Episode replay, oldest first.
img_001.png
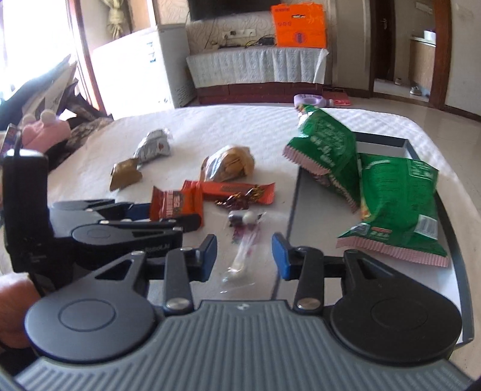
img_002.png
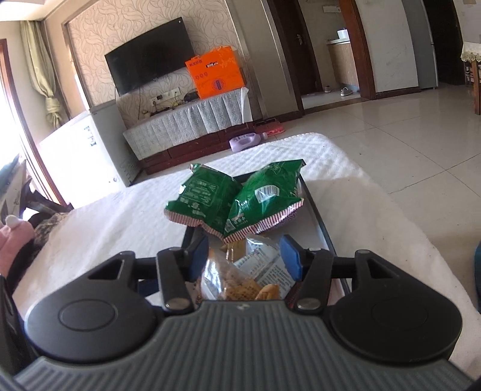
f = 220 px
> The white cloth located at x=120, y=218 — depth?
Approximately 467 millimetres
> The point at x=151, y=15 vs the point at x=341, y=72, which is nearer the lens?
The point at x=151, y=15
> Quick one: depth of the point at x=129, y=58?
Approximately 1781 millimetres
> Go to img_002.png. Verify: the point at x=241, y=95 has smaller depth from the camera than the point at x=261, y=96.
Yes
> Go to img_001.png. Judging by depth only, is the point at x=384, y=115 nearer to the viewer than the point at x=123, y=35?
Yes
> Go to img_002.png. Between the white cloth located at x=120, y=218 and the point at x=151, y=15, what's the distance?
Approximately 2262 millimetres
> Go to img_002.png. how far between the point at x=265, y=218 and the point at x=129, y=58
Approximately 2354 millimetres
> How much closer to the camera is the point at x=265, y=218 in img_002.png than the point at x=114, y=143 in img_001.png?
233 millimetres
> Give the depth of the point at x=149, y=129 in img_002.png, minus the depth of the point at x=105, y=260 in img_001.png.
1715 millimetres
